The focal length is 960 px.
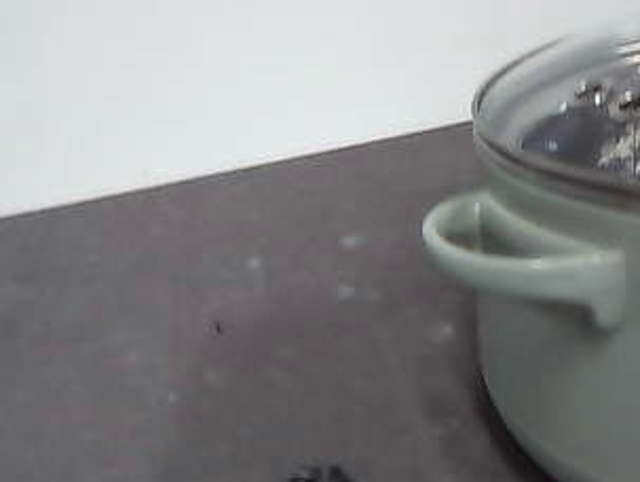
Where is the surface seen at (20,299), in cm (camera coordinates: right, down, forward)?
(-19.7, 3.8, 62.9)

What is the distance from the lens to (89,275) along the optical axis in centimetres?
64.9

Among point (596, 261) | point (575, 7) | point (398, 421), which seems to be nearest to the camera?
point (596, 261)

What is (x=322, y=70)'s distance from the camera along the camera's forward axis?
0.803 metres

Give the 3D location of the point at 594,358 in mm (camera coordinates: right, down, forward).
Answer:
(86, 37, 299)

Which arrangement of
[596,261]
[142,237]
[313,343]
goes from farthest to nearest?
[142,237], [313,343], [596,261]

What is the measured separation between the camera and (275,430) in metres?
0.439

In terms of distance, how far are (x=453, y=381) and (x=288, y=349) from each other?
0.323ft

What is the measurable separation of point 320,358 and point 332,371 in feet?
0.052

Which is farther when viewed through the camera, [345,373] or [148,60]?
[148,60]

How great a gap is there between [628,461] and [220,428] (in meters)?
0.205

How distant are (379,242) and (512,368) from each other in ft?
0.918

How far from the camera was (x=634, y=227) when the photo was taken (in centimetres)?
27.4

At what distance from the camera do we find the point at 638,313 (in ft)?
0.922

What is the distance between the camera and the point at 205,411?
18.31 inches

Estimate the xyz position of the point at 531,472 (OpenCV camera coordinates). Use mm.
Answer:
(85, 93, 381)

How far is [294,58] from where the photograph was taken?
79.4 cm

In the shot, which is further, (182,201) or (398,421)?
(182,201)

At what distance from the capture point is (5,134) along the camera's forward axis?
2.549 feet

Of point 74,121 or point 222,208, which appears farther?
point 74,121

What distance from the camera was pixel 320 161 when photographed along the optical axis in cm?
79.5

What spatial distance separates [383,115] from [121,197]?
0.231 meters

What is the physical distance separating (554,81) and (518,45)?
44.9cm
